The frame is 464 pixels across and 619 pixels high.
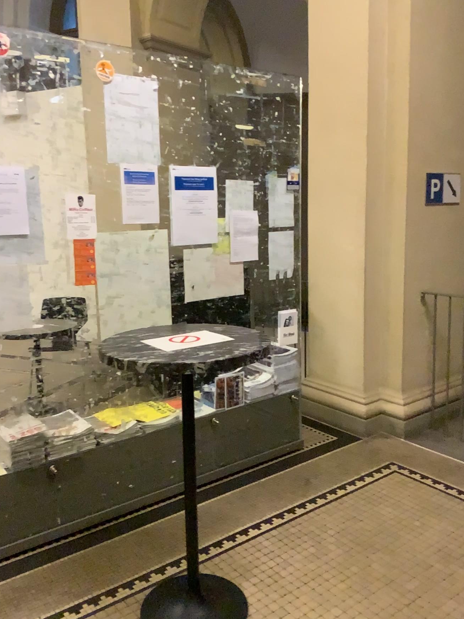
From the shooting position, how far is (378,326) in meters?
3.99

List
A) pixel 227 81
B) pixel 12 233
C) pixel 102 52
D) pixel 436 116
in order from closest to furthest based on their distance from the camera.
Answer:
pixel 12 233
pixel 102 52
pixel 227 81
pixel 436 116

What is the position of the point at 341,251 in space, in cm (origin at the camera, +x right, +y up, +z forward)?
(78, 41, 404)

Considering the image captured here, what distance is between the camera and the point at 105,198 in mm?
2757

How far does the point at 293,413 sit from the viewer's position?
377 cm

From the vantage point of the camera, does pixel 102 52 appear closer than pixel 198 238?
Yes

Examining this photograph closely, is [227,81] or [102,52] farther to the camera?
[227,81]

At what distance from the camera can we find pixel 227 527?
285 cm

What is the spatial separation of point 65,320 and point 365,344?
218 cm

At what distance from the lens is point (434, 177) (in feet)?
13.1

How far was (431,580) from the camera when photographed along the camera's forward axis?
246 centimetres

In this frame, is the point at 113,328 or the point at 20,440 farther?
the point at 113,328

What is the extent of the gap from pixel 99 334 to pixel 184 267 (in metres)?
0.60

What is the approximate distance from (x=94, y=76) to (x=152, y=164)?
498 millimetres

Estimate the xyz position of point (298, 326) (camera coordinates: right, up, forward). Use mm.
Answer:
(510, -126, 4301)

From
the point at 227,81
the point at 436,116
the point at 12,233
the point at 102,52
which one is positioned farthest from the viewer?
the point at 436,116

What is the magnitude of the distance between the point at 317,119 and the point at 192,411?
89.8 inches

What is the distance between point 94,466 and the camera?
9.60 ft

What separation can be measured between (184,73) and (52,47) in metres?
0.71

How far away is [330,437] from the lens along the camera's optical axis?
399cm

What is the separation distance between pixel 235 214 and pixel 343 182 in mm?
1069

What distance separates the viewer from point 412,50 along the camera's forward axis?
12.0 ft

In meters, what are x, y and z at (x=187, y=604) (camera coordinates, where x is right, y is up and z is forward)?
(-0.18, -1.17, 2.27)
